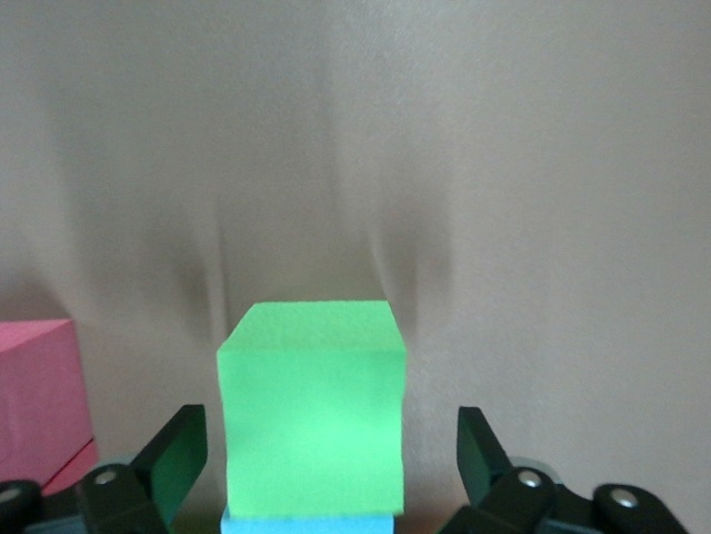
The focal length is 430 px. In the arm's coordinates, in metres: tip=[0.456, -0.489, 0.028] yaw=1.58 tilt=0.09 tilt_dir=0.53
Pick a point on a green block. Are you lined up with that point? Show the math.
Green block: at (311, 417)
Going straight down, the gripper lands at: (332, 434)
Offset right in the image ≈ -0.005 m
Offset up in the image ≈ 0.025 m
Image right, in the arm's axes = (cos(yaw), sin(yaw)) = (cos(1.58), sin(1.58)) = (-0.009, 1.000)
Image up, in the arm's axes = (-sin(yaw), cos(yaw)) = (-1.000, -0.009)
Move = offset right × image right + offset up × image up = -0.005 × (-0.009, 1.000) + 0.025 × (-1.000, -0.009) = (-0.025, -0.005) m
Target = tip + move = (0.456, -0.489) + (-0.025, -0.005) = (0.431, -0.494) m
Length of the move = √((-0.025)² + (-0.005)²) = 0.025 m
Lined up (within 0.02 m)? 0.025 ≥ 0.02, so no
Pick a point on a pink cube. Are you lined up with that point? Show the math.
Pink cube: at (39, 401)
Going straight down, the gripper lands at: (332, 434)
Offset right in the image ≈ -0.114 m
Offset up in the image ≈ 0.013 m
Image right, in the arm's axes = (cos(yaw), sin(yaw)) = (cos(1.58), sin(1.58)) = (-0.009, 1.000)
Image up, in the arm's axes = (-sin(yaw), cos(yaw)) = (-1.000, -0.009)
Move = offset right × image right + offset up × image up = -0.114 × (-0.009, 1.000) + 0.013 × (-1.000, -0.009) = (-0.012, -0.114) m
Target = tip + move = (0.456, -0.489) + (-0.012, -0.114) = (0.444, -0.603) m
Length of the move = √((-0.012)² + (-0.114)²) = 0.115 m
Lined up (within 0.02 m)? 0.115 ≥ 0.02, so no
